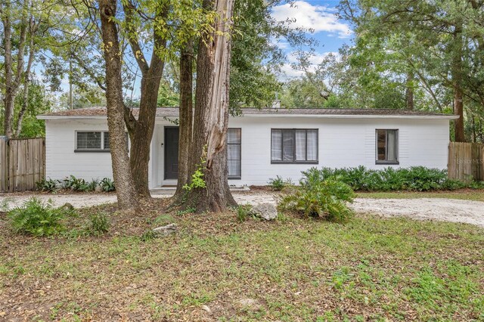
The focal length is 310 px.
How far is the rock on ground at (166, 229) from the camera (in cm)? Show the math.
Opposite edges: (153, 233), (177, 226)
Physical span ≈ 33.6 cm
Span in the image = √((177 - 153)² + (233 - 226)²) = 25 px
Depth = focal length · physical span / span in the image = 310 · 33.6 / 25 = 416.6 cm
